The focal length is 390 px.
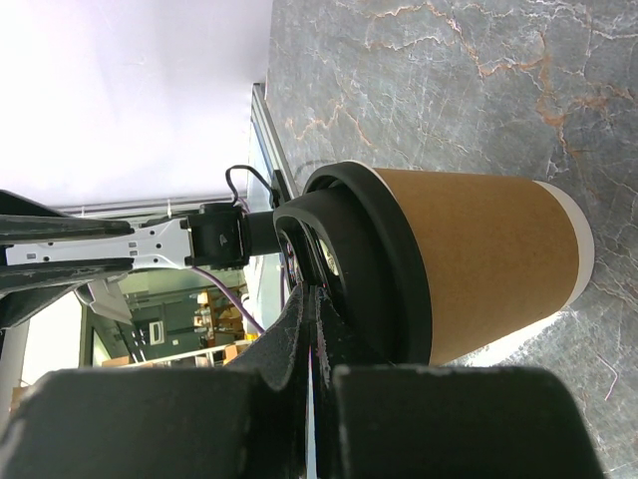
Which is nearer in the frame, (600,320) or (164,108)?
(600,320)

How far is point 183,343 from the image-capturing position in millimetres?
3902

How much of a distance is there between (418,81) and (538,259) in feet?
0.52

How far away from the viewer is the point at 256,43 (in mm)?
661

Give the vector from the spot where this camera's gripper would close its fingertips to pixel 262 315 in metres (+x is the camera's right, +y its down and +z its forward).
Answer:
(-0.128, 0.159, 0.783)

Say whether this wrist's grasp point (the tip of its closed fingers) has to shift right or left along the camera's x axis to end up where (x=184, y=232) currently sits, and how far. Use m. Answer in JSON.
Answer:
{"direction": "left", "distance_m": 0.165}

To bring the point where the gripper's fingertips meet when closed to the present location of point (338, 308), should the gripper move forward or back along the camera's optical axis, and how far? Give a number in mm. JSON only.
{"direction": "back", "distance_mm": 31}

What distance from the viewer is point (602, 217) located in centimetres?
14.8

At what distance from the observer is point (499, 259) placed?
0.12 metres

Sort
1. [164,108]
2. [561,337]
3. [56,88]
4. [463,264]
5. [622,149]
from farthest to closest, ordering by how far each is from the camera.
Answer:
[164,108], [56,88], [561,337], [622,149], [463,264]

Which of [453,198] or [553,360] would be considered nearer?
[453,198]

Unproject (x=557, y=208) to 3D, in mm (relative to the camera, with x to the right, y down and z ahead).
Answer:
(92, -12, 149)

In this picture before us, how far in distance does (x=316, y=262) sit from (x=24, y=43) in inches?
26.75

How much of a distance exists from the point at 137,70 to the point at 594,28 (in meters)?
0.67

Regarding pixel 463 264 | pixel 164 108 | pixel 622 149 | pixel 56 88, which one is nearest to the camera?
pixel 463 264

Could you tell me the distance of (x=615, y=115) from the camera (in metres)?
0.14

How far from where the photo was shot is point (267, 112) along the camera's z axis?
65.0cm

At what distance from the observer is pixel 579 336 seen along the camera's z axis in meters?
0.16

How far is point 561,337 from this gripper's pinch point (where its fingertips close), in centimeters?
11.5

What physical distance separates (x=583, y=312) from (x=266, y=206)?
0.61 m

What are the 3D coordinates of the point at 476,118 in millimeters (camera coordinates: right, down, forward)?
(84, -64, 205)

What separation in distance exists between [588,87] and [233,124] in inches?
28.01

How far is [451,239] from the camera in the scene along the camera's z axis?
0.382 ft

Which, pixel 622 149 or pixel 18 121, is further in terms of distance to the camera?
pixel 18 121

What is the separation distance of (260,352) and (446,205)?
0.07m

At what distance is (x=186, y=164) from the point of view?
2.729ft

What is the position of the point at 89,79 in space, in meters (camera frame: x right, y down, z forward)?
(-0.375, -0.264, 0.634)
